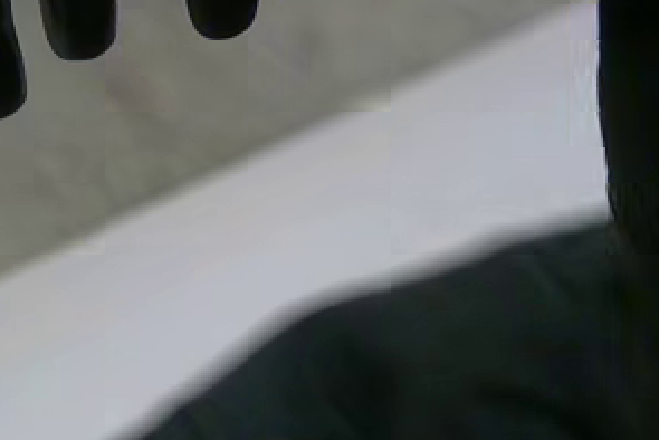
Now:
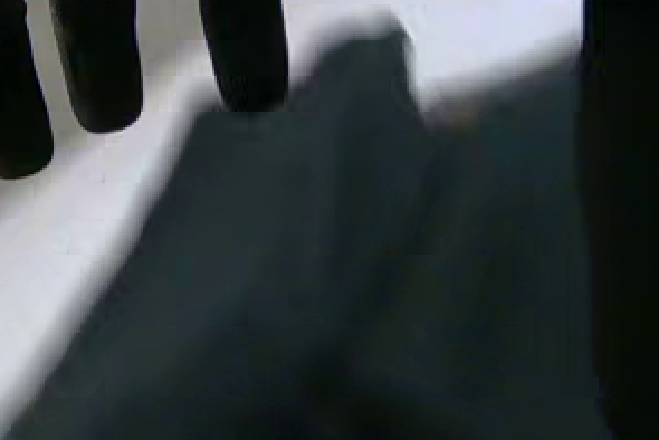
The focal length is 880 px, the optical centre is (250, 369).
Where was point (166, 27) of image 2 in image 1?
[287, 102]
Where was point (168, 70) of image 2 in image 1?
[278, 142]
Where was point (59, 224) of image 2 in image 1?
[153, 274]
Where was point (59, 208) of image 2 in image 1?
[153, 256]
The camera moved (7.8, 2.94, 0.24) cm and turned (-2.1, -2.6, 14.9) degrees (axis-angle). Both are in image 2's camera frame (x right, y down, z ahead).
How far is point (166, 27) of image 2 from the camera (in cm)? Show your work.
In image 1: (287, 102)
Lens distortion: small
With the camera's turn undone = (287, 102) rotated by (2.1, 2.6, -14.9) degrees = (252, 61)
Shift in x = 252 - 166 = 86 px
Pixels from centre = 252 - 250 = 2 px
Depth = (focal length * move right - pixels from centre * move ahead) / shift = (880 * 7.8 - 2 * 0.24) / 86 = (6864 - 0.48) / 86 = 6863.52 / 86 = 79.8 cm
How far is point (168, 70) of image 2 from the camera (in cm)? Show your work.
In image 1: (278, 142)
Lens distortion: small
With the camera's turn undone = (278, 142) rotated by (2.1, 2.6, -14.9) degrees = (254, 103)
Shift in x = 254 - 168 = 86 px
Pixels from centre = 254 - 250 = 4 px
Depth = (focal length * move right - pixels from centre * move ahead) / shift = (880 * 7.8 - 4 * 0.24) / 86 = (6864 - 0.96) / 86 = 6863.04 / 86 = 79.8 cm
